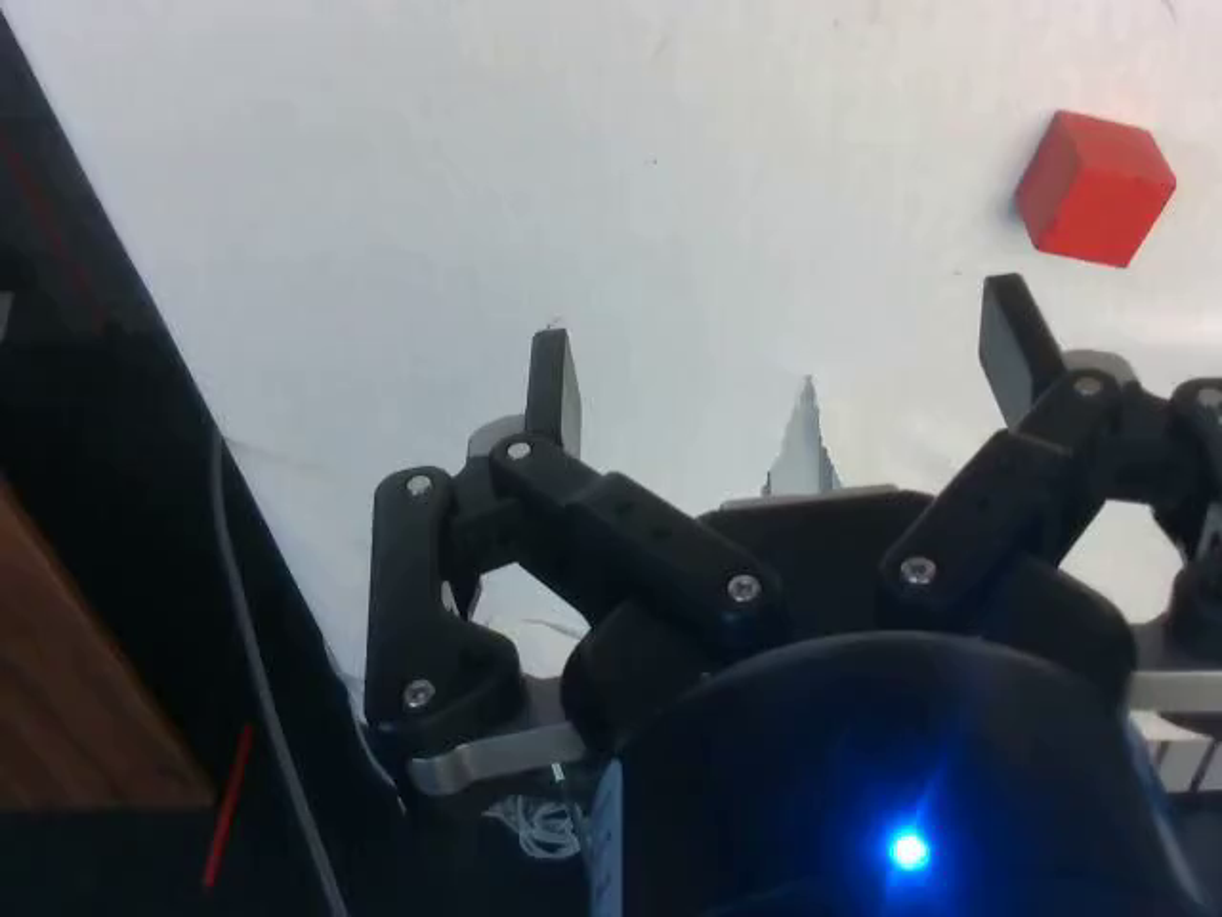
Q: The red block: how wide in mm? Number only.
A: 63
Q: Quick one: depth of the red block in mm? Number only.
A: 536
